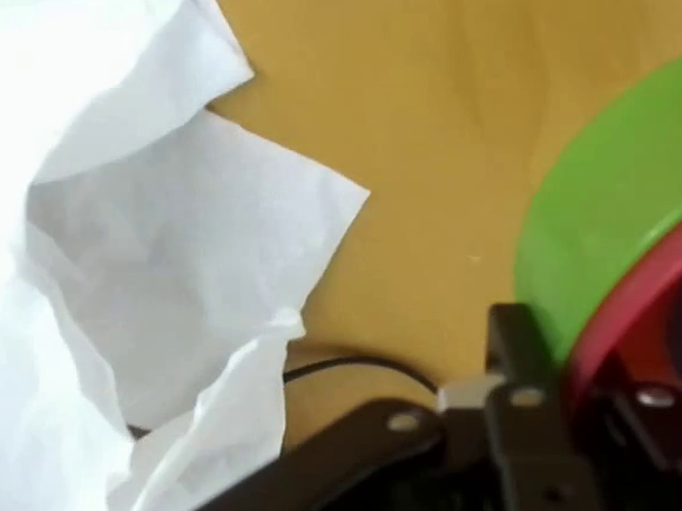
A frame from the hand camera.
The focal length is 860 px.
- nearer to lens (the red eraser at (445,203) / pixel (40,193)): not in view
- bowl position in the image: (676,150)
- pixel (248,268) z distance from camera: 27.5 cm
